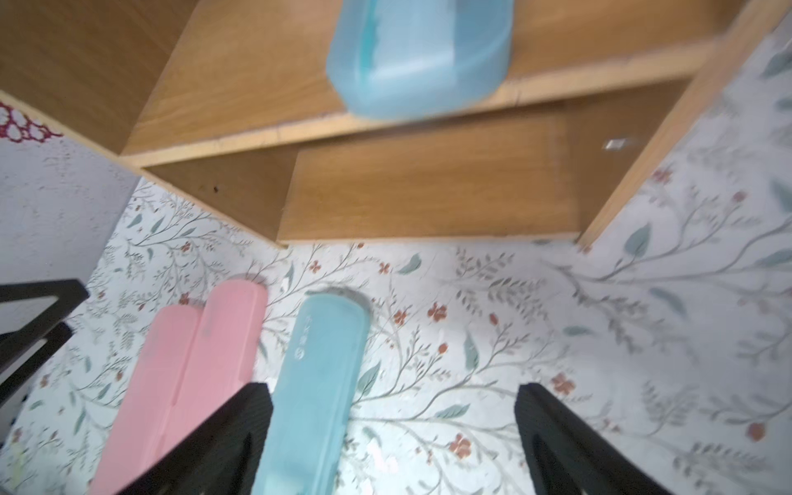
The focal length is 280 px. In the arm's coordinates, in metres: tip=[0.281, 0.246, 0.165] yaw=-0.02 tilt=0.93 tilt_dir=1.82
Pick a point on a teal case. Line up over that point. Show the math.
Teal case: at (318, 385)
Spot straight below the gripper: (456, 387)
Gap right in the image ≈ -0.124 m
Gap up in the image ≈ 0.000 m
Image right, in the arm's axes = (cos(yaw), sin(yaw)) = (cos(-0.02), sin(-0.02)) = (1.000, -0.020)
Image up, in the arm's axes = (-sin(yaw), cos(yaw)) = (0.020, 1.000)
Move = gap right · image right + gap up · image up = -0.124 · (1.000, -0.020) + 0.000 · (0.020, 1.000) = (-0.124, 0.002) m
New position = tip + move = (0.281, 0.246) + (-0.124, 0.002) = (0.157, 0.248) m
Distance to move = √((-0.124)² + 0.002²) = 0.124 m
Already lined up (within 0.02 m)? 0.124 ≥ 0.02, so no
